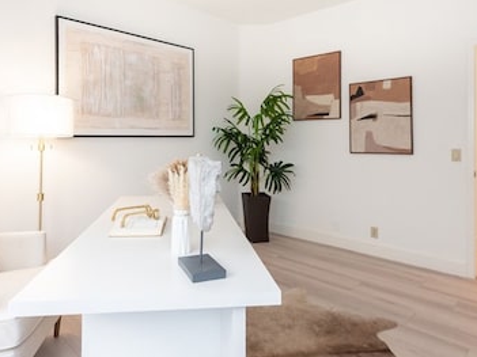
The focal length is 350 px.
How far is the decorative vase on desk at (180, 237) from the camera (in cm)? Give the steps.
Edges: (180, 210), (180, 257)
Real size ≈ 16.0 cm
Apparent size = 257 - 210 = 47 px
Depth = focal length × real size / apparent size = 350 × 16.0 / 47 = 119.1 cm
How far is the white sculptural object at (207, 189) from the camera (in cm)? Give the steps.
Edges: (204, 156), (204, 231)
Real size ≈ 23.6 cm
Apparent size = 231 - 156 = 75 px
Depth = focal length × real size / apparent size = 350 × 23.6 / 75 = 110.1 cm
